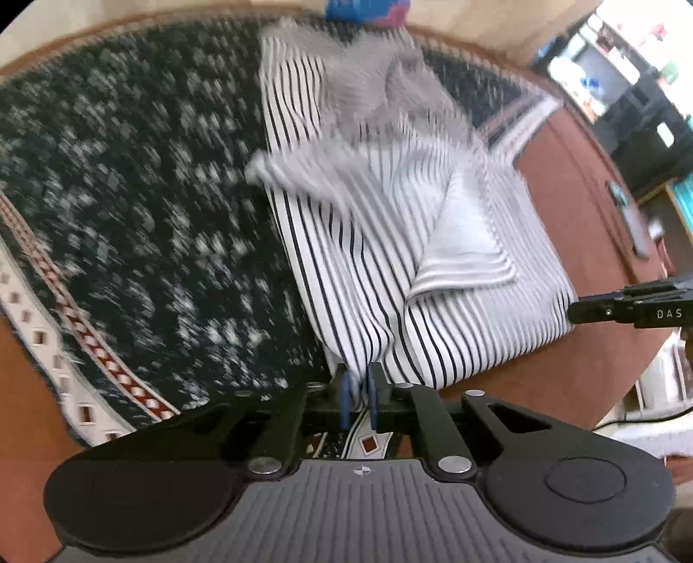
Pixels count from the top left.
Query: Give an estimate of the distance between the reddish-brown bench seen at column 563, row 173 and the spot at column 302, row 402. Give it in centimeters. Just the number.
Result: 42.8
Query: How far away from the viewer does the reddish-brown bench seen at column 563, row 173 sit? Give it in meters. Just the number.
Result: 0.339
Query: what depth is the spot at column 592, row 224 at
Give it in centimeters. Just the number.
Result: 32.4
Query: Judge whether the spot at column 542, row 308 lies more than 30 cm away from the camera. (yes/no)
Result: No.
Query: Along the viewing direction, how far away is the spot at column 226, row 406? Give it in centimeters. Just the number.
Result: 8.4
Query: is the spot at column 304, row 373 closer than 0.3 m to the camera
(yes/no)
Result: Yes.
